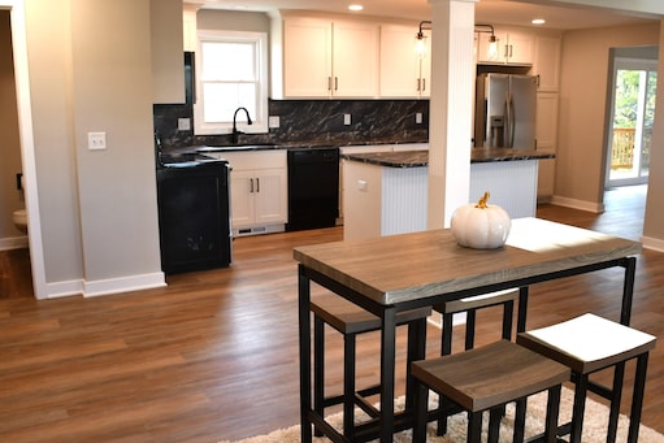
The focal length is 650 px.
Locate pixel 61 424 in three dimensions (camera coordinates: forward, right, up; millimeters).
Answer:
(2927, -1199, -900)

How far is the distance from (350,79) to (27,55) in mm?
3562

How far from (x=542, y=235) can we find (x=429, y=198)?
4.69 feet

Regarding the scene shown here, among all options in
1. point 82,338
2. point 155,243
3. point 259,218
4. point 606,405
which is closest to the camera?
point 606,405

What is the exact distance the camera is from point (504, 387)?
1.92 metres

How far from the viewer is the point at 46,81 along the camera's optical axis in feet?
14.5

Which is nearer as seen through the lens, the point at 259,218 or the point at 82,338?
the point at 82,338

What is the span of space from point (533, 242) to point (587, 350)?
0.51 metres

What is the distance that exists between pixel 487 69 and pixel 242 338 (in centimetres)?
551

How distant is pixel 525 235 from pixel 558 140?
6.20 metres

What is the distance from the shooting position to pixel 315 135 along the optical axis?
7.39 meters

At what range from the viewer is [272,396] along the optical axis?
316 centimetres

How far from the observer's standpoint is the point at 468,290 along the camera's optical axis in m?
2.12

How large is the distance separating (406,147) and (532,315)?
3.32m

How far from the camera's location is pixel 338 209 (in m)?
6.96

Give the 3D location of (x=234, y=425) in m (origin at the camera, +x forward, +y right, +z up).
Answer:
(2.90, -0.43, -0.91)

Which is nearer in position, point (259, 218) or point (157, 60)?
point (157, 60)

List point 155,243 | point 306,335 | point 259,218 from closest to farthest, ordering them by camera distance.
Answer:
1. point 306,335
2. point 155,243
3. point 259,218

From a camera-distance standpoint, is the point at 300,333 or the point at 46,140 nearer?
the point at 300,333

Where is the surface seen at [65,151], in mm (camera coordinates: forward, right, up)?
(4539, -1841, 486)

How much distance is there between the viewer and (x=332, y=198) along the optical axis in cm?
693

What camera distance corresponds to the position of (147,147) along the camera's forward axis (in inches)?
183

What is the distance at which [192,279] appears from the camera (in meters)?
5.07
